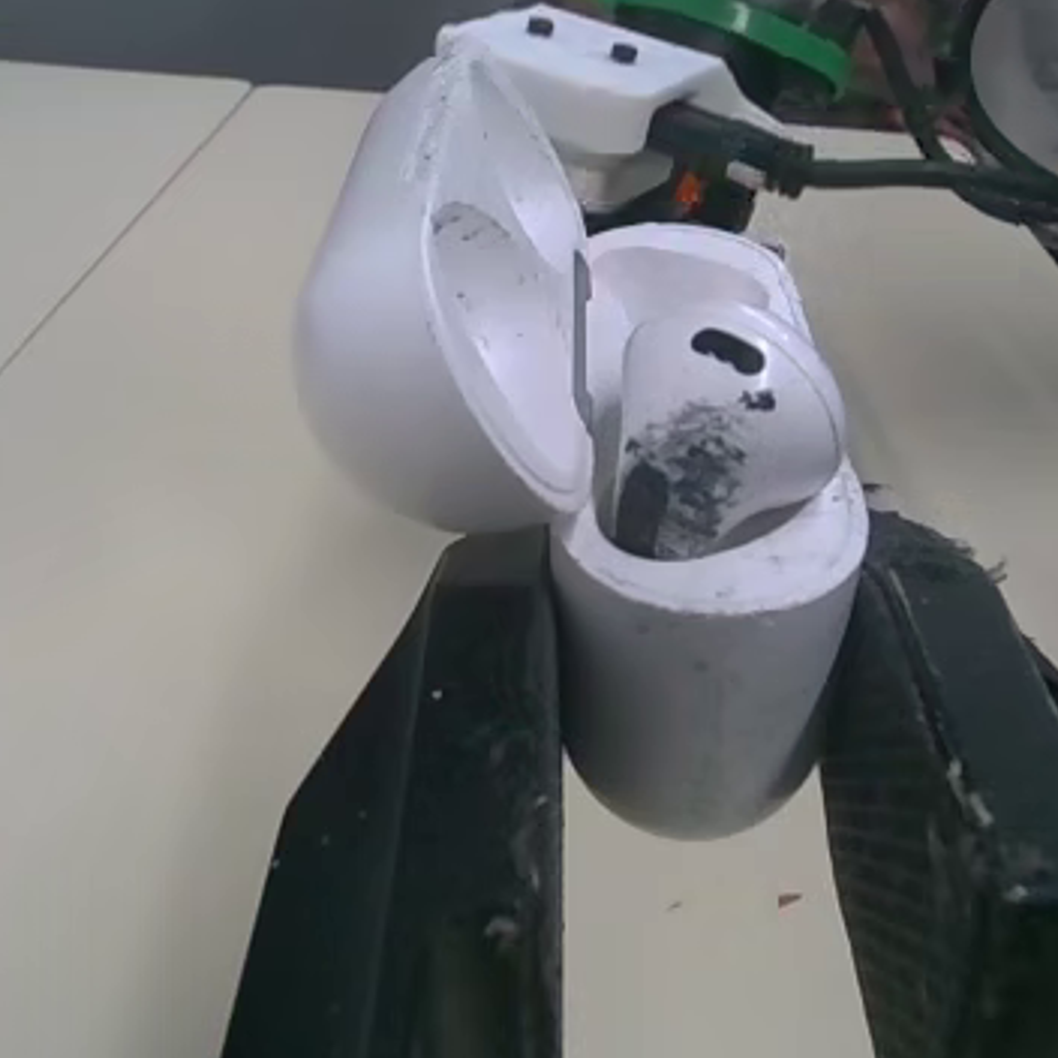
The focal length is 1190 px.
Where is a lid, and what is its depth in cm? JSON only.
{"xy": [443, 305], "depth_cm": 7.4}
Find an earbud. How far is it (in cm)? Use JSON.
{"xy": [728, 398], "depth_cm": 7.3}
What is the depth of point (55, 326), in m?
0.398
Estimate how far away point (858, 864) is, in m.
0.075
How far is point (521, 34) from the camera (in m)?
0.254
